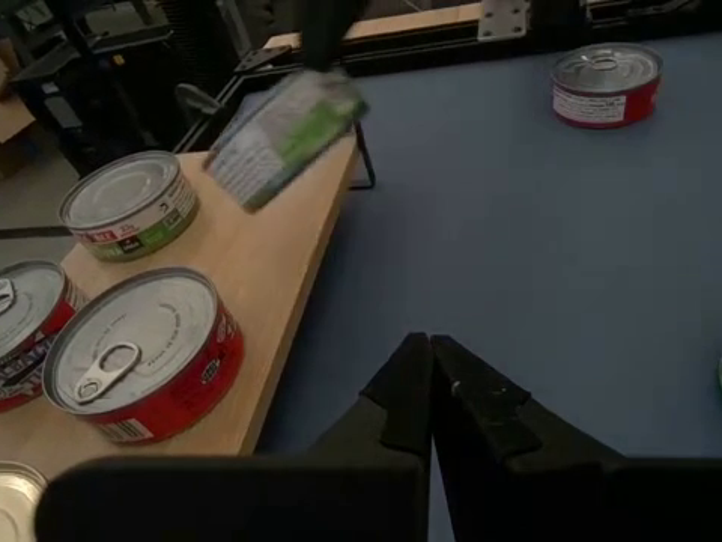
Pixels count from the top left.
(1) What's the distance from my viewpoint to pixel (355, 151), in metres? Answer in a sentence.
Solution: The camera is 0.37 m from pixel (355, 151).
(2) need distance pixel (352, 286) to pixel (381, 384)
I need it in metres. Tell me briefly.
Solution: 0.25 m or so.
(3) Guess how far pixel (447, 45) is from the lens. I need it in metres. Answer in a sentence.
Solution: That's 0.53 m.
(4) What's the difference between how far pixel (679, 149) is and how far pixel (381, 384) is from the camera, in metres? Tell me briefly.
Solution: Roughly 0.27 m farther from the camera.
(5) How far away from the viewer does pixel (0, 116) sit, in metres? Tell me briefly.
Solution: Approximately 2.70 m.
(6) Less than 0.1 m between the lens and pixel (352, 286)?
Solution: no
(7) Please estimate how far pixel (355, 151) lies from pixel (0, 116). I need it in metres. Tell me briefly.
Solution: Around 3.09 m, point to point.
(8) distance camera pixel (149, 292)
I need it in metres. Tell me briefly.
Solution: Maybe 0.26 m.
